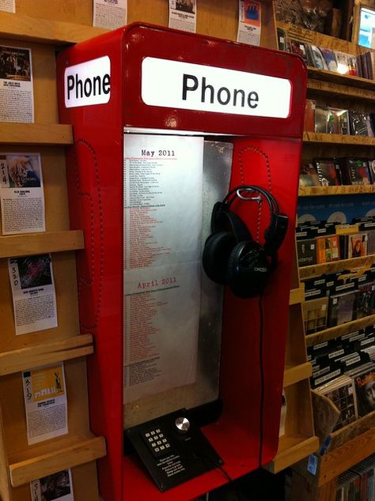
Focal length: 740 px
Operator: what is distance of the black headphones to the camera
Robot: 1.31 meters
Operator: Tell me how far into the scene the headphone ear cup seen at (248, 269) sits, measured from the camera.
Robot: 1.30 meters
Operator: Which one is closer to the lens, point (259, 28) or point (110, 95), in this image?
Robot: point (110, 95)
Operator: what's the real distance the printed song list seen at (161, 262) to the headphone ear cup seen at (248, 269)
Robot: 0.17 meters
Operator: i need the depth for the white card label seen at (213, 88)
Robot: 1.16 meters
